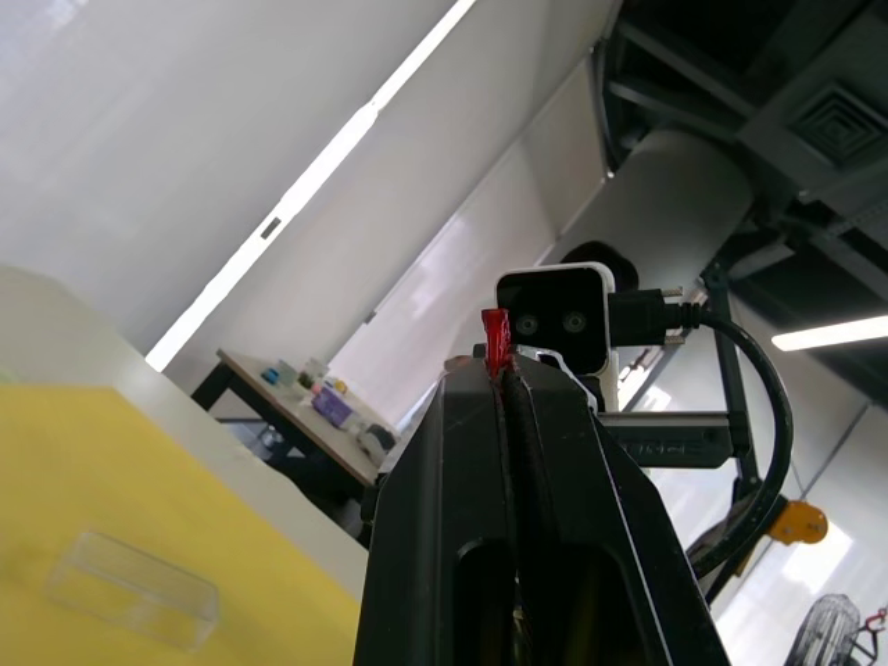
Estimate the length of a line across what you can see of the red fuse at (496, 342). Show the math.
Physical span ≈ 1.1 cm
Edge pixels: (494, 308), (499, 369)
Span in pixels = sqrt((499 - 494)^2 + (369 - 308)^2) = 61 px
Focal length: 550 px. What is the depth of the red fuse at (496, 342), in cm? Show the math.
Depth = focal length * physical span / span in pixels = 550 * 1.1 / 61 = 9.9 cm
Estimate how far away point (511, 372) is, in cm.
8.8
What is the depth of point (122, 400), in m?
0.579
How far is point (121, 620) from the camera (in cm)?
29.9
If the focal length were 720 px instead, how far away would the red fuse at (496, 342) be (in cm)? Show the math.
Depth = focal length * physical span / span in pixels = 720 * 1.1 / 61 = 13.0 cm
